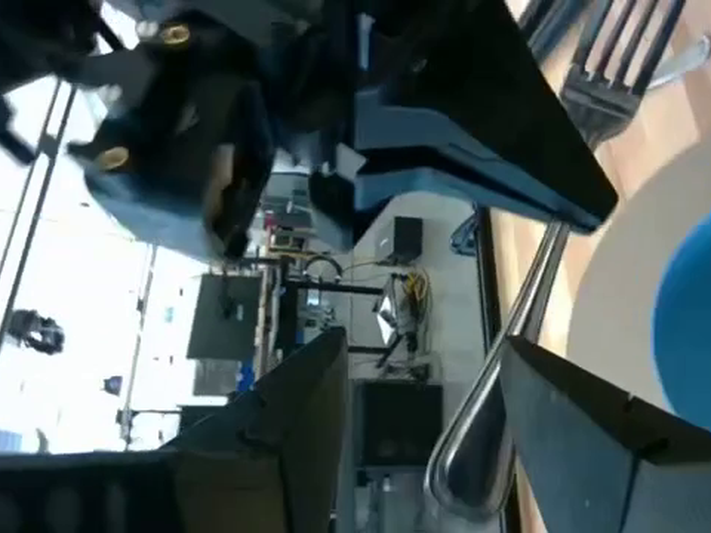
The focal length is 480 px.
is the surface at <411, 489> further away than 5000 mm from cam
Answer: no
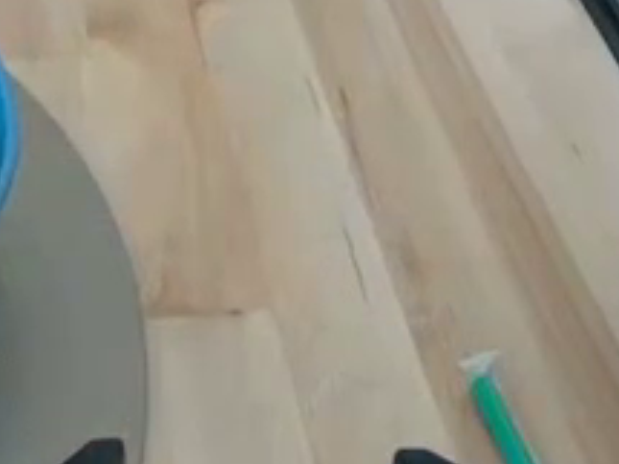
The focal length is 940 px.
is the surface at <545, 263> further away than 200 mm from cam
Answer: yes
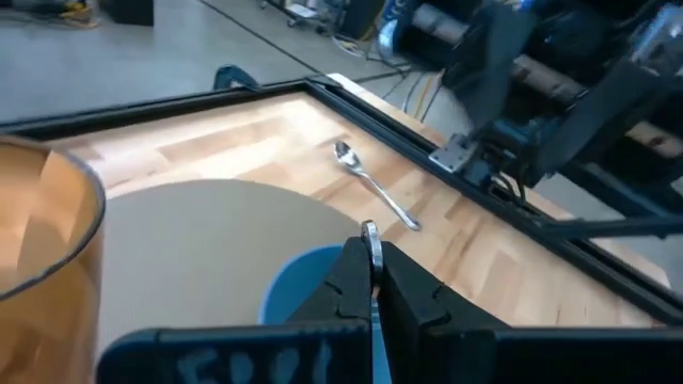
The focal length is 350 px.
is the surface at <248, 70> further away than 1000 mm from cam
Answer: yes
